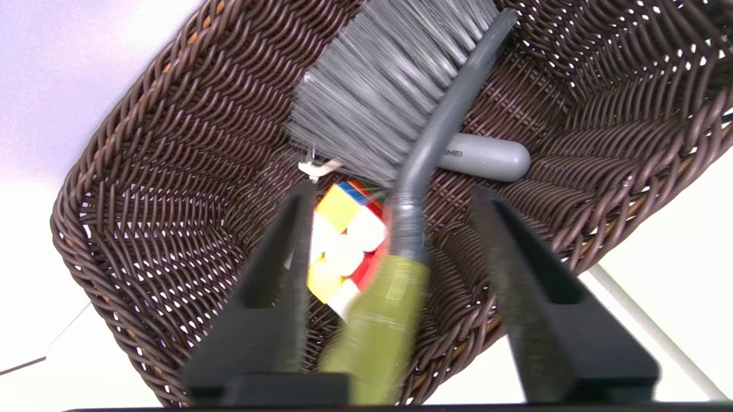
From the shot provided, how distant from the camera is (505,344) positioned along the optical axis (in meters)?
0.24

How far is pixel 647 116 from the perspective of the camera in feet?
0.51

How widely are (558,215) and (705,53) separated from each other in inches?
3.11

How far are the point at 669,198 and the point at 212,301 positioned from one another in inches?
9.28

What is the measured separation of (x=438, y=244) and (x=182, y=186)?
0.17 m

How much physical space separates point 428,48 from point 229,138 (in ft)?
0.44

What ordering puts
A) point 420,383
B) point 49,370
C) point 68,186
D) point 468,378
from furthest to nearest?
point 49,370, point 468,378, point 68,186, point 420,383

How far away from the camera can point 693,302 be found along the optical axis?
0.21 m

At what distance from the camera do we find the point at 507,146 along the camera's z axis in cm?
20.1

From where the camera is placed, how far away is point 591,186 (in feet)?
0.50

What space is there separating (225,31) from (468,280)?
0.17m

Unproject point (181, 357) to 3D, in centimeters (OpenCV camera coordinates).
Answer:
(-9.8, 7.9, 19.5)

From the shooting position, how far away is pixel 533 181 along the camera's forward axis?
0.644 ft

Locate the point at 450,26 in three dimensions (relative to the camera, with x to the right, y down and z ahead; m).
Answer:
(0.042, -0.090, 0.182)

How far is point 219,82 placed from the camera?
7.97 inches

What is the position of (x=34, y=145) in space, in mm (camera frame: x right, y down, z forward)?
(-169, -32, 186)

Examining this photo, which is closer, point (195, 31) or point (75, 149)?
point (195, 31)

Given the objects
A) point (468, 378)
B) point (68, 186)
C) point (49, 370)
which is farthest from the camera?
point (49, 370)

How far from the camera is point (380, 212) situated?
186 millimetres

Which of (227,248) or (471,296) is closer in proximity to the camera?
(471,296)

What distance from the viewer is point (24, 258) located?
24.1cm

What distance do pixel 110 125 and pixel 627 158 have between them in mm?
246

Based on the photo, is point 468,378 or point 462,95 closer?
point 462,95
